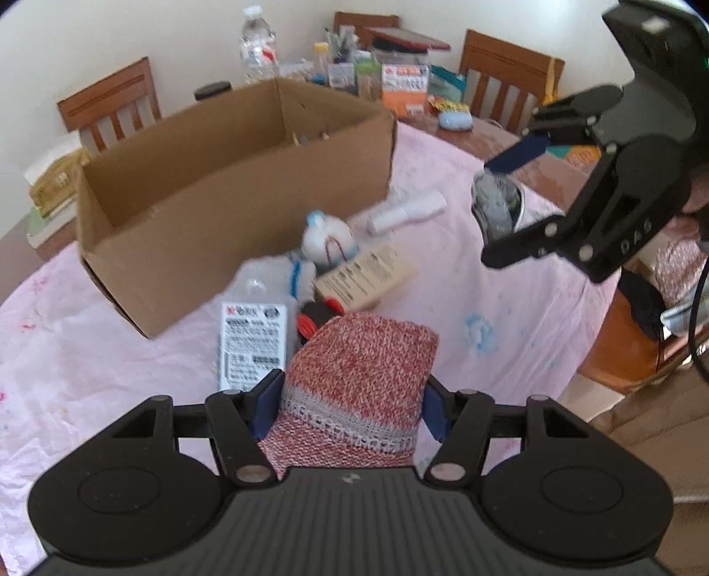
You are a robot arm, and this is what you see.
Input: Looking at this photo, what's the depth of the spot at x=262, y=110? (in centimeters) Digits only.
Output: 38.9
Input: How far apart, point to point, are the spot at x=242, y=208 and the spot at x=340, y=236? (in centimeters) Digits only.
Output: 8.0
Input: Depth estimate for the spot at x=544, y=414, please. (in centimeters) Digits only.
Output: 8.0
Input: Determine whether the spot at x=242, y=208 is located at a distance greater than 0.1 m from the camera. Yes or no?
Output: Yes.
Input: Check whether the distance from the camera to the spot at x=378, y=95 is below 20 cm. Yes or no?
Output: No.
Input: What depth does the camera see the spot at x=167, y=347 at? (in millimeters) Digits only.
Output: 245
